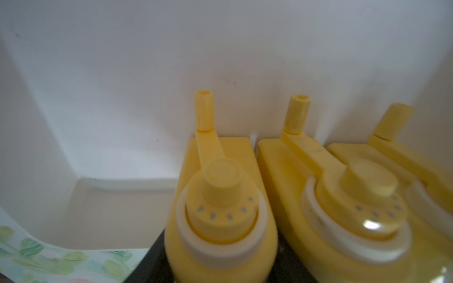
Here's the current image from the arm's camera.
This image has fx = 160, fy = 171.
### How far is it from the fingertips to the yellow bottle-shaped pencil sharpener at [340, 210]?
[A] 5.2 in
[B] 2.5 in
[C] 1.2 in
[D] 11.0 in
[B]

